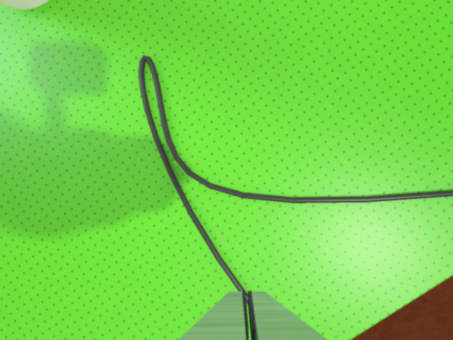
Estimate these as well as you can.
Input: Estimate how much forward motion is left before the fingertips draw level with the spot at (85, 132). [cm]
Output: 19.6 centimetres.
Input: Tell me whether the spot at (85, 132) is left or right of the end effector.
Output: Left.
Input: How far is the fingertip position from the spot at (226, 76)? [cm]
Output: 21.6 centimetres.
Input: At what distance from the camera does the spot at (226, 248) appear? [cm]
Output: 27.4 centimetres.
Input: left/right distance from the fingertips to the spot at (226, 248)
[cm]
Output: 0.7 centimetres to the left.
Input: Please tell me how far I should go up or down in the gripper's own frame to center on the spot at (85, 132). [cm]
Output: 2.1 centimetres up.
